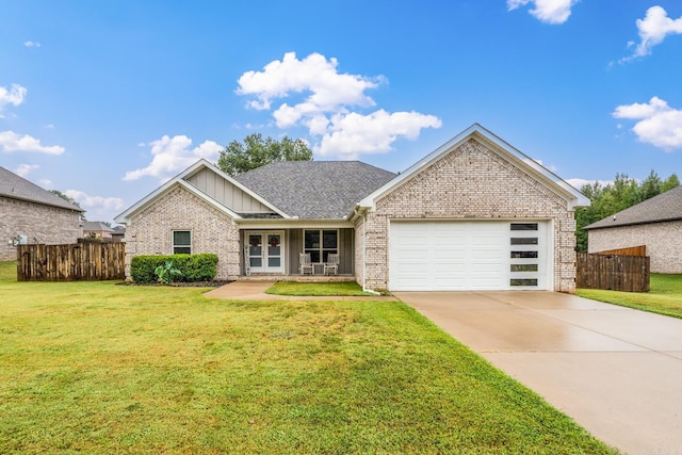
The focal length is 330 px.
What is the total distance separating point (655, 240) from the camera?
22266 mm

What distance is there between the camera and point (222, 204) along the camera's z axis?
14500mm

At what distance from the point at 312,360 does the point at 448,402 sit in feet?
6.08

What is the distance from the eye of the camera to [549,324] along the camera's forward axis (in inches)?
250

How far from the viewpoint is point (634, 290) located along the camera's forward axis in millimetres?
14352

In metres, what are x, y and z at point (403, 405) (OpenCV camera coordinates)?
(0.58, 1.65, 3.06)

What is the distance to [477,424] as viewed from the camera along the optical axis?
2732 millimetres

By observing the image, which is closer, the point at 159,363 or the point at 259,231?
the point at 159,363

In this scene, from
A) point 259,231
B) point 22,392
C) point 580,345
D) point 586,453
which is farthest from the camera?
point 259,231

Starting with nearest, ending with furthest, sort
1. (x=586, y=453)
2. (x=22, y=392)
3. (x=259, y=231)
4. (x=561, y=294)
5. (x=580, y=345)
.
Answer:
(x=586, y=453) → (x=22, y=392) → (x=580, y=345) → (x=561, y=294) → (x=259, y=231)

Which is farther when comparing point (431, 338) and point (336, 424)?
point (431, 338)

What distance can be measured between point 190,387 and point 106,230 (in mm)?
63129

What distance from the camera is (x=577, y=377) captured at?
12.4 ft

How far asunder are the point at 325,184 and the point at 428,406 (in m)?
15.2

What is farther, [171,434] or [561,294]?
[561,294]

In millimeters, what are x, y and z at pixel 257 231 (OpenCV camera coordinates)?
(-3931, 200, 15484)

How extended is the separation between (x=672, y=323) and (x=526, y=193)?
510 centimetres

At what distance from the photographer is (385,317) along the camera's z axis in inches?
275

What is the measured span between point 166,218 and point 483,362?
13444 millimetres

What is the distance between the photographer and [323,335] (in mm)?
5629

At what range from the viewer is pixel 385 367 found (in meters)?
4.07

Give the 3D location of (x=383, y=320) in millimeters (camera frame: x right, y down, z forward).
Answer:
(854, 1882, 6688)

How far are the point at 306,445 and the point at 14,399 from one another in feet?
10.1
